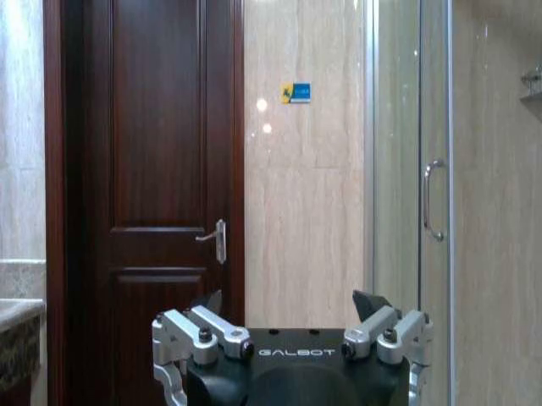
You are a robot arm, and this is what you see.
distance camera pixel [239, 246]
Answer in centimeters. It's 112.3 centimeters away.
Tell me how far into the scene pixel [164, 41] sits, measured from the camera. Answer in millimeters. The depth is 1251 millimeters.
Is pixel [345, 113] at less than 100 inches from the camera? Yes
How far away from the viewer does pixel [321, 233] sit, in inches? Somewhere near 45.3 inches.
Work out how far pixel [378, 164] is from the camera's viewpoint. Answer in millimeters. Around 1101 millimeters.
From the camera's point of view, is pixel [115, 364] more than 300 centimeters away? No
